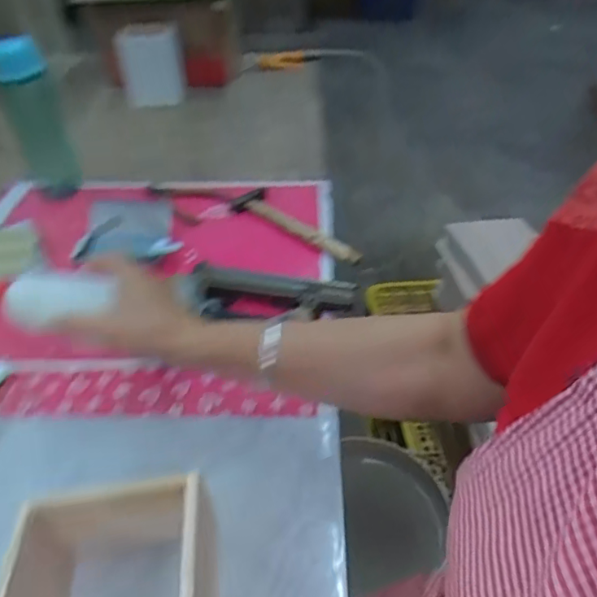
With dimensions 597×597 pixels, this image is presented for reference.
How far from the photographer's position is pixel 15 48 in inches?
26.56

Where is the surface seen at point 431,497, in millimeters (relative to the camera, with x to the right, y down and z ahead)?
(230, 344, 900)

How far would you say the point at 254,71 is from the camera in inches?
48.86

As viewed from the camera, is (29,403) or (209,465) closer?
(209,465)

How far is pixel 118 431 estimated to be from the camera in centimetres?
51.5

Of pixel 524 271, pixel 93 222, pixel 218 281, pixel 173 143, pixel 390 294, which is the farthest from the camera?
pixel 390 294

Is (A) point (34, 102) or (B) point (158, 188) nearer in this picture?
(A) point (34, 102)

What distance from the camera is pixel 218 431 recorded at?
0.516 meters

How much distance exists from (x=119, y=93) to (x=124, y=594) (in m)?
1.011

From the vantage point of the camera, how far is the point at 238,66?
1342 millimetres

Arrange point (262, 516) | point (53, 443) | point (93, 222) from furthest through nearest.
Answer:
point (93, 222) → point (53, 443) → point (262, 516)

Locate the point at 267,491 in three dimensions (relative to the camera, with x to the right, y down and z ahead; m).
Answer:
(-0.028, 0.174, 0.468)

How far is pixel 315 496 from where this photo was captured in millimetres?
459

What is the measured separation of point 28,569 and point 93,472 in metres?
0.125

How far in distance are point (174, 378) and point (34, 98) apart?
546 mm

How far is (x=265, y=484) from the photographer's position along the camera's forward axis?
0.474m

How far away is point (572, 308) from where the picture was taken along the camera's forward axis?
24.7 cm

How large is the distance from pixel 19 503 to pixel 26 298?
181 millimetres

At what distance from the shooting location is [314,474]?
18.78 inches

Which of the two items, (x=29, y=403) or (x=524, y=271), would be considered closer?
(x=524, y=271)

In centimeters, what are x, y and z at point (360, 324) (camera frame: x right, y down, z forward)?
(5.0, 2.1, 42.2)

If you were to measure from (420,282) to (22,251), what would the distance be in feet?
2.841

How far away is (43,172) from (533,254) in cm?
109.1
